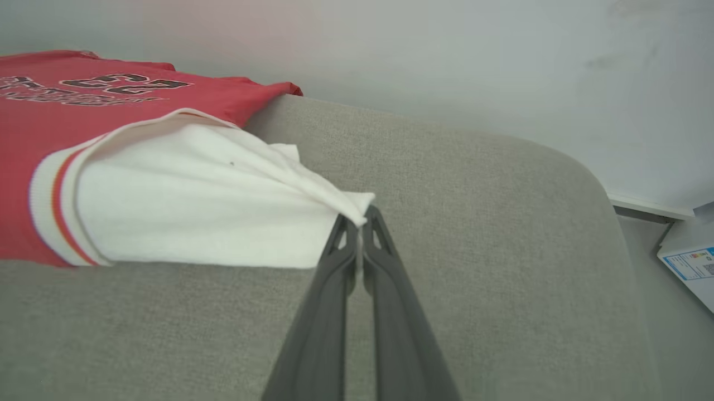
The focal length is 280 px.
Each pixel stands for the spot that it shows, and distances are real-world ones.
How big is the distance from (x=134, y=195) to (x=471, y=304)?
25.8 centimetres

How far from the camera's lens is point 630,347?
0.23 metres

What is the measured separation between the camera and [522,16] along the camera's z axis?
35.5 cm

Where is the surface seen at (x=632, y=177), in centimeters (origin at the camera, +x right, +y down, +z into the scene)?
(64.2, -4.6, 60.3)

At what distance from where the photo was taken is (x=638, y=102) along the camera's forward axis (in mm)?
439

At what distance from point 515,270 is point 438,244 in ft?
0.24

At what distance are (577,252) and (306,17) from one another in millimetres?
447

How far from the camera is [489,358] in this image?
0.662ft

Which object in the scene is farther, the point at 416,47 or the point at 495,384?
the point at 416,47

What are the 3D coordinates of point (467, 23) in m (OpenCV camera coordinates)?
(0.156, -0.242, 0.372)

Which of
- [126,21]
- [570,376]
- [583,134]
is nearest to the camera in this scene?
[570,376]

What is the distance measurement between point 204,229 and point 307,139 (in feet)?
0.46

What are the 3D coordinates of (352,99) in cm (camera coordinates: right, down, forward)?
(-0.5, -18.4, 51.0)

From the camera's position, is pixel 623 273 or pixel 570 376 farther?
pixel 623 273

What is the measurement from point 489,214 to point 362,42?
1.047 feet

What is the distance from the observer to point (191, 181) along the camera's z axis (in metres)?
0.17

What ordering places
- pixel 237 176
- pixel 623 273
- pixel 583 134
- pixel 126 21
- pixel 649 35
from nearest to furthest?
pixel 237 176 → pixel 623 273 → pixel 649 35 → pixel 126 21 → pixel 583 134

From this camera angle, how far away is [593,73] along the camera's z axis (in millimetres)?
409

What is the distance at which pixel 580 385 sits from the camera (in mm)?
203

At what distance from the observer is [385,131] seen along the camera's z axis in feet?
0.98

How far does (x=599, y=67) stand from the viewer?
0.40m

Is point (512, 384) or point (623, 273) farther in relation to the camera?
point (623, 273)

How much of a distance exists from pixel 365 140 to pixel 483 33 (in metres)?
0.26
